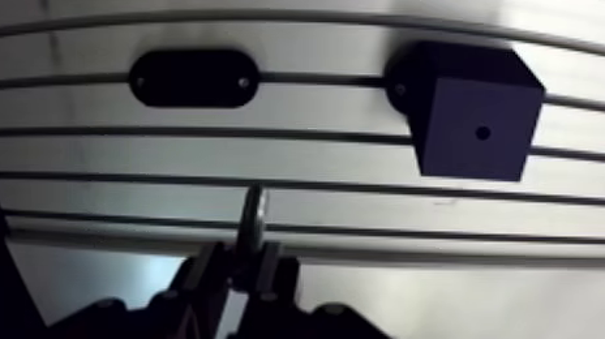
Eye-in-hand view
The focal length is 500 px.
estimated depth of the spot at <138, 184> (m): 0.445
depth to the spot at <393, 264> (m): 0.468
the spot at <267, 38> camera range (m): 0.363
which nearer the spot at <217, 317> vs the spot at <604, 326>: spot at <217, 317>
